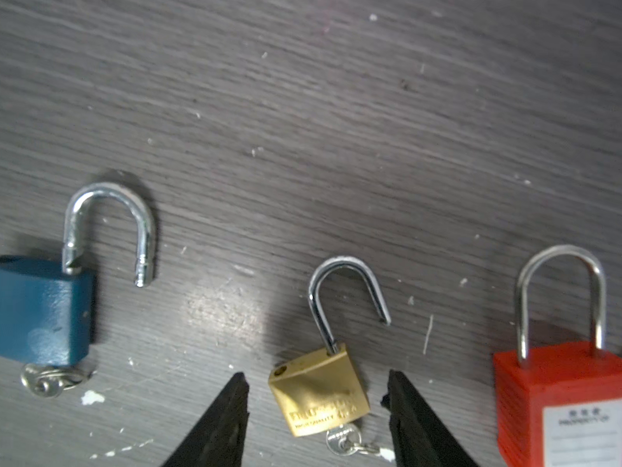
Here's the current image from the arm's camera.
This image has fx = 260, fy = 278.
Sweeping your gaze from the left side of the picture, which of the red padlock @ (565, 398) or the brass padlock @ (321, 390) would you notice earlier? the brass padlock
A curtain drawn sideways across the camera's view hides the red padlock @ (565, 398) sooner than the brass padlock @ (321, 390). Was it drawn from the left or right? right
